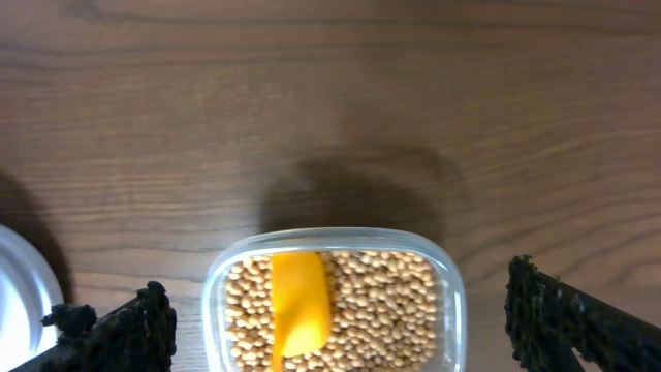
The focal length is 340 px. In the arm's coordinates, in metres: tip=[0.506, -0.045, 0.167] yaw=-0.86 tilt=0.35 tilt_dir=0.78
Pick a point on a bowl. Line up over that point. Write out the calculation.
Bowl: at (324, 239)
Going straight down, the gripper lands at: (333, 228)
Error right in the image ~ -0.004 m
Error up in the image ~ -0.007 m
Image right, in the arm's axes = (cos(yaw), sin(yaw)) = (cos(-0.86), sin(-0.86)) = (0.652, -0.758)
Image up, in the arm's axes = (-sin(yaw), cos(yaw)) = (0.758, 0.652)
Move = error right * image right + error up * image up = -0.004 * (0.652, -0.758) + (-0.007) * (0.758, 0.652) = (-0.008, -0.002) m
Target = tip + move = (0.506, -0.045) + (-0.008, -0.002) = (0.498, -0.047) m
Distance to move = sqrt((-0.008)**2 + (-0.002)**2) = 0.008 m
Lined up before the move (within 0.02 m)? 0.008 < 0.02, so yes
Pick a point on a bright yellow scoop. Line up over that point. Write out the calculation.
Bright yellow scoop: at (300, 292)
Going straight down, the gripper lands at: (333, 228)
Error right in the image ~ -0.019 m
Error up in the image ~ -0.037 m
Image right, in the arm's axes = (cos(yaw), sin(yaw)) = (cos(-0.86), sin(-0.86)) = (0.652, -0.758)
Image up, in the arm's axes = (-sin(yaw), cos(yaw)) = (0.758, 0.652)
Move = error right * image right + error up * image up = -0.019 * (0.652, -0.758) + (-0.037) * (0.758, 0.652) = (-0.040, -0.010) m
Target = tip + move = (0.506, -0.045) + (-0.040, -0.010) = (0.466, -0.055) m
Distance to move = sqrt((-0.040)**2 + (-0.010)**2) = 0.041 m
Lined up before the move (within 0.02 m)? 0.041 >= 0.02, so no
